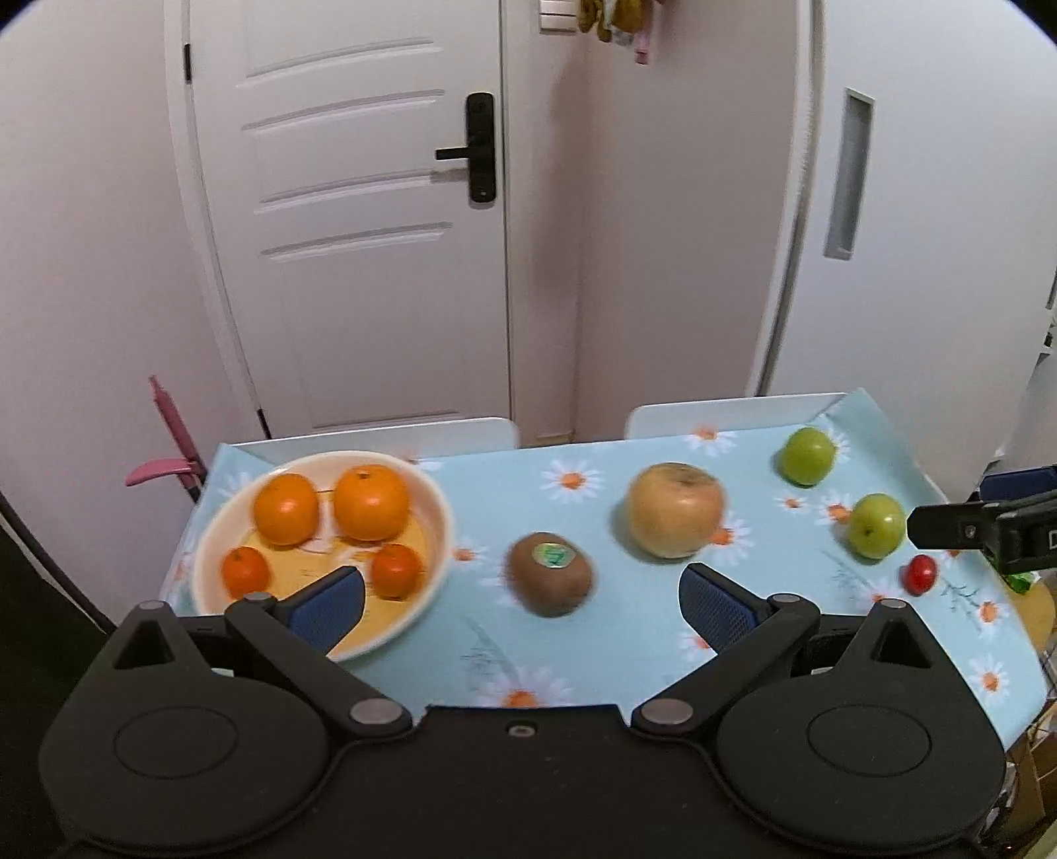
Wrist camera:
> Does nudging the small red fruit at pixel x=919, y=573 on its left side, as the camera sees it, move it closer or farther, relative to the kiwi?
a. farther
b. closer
a
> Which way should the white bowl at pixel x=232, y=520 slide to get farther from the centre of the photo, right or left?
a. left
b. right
a
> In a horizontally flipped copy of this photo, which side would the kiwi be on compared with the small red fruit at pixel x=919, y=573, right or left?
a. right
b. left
a
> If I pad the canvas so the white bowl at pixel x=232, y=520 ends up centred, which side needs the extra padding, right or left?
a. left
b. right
a
